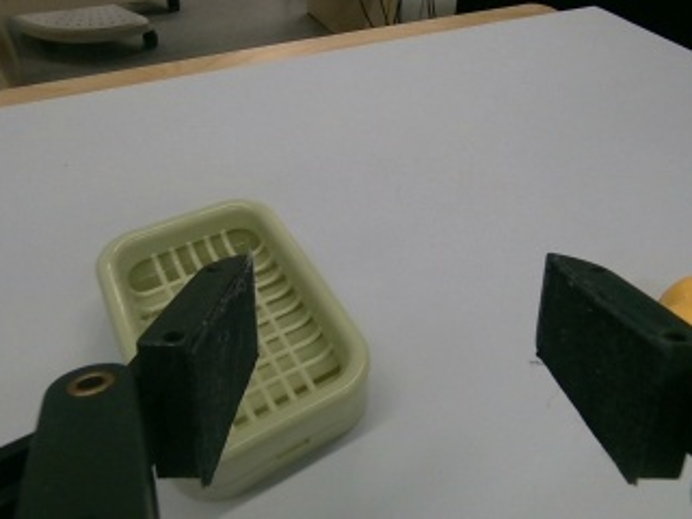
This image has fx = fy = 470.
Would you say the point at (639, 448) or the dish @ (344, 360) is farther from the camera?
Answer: The dish @ (344, 360).
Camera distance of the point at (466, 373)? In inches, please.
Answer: Approximately 8.5 inches.
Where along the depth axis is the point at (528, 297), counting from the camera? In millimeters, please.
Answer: Approximately 250 millimeters.
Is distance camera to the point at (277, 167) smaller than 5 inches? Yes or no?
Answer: No.
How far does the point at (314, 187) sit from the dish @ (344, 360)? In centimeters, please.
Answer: Approximately 14.3 centimeters.
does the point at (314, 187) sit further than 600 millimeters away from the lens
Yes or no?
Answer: No.
